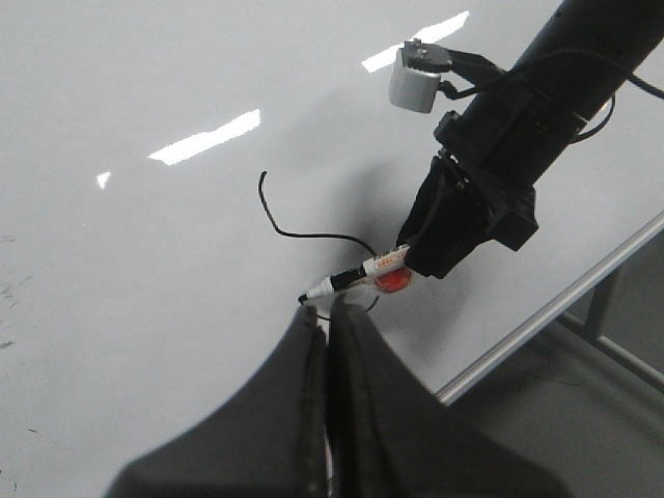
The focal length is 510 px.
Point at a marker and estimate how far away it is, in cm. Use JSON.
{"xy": [386, 264], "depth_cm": 36.5}
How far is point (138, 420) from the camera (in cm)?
33.9
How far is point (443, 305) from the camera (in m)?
0.45
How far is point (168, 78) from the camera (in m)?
0.35
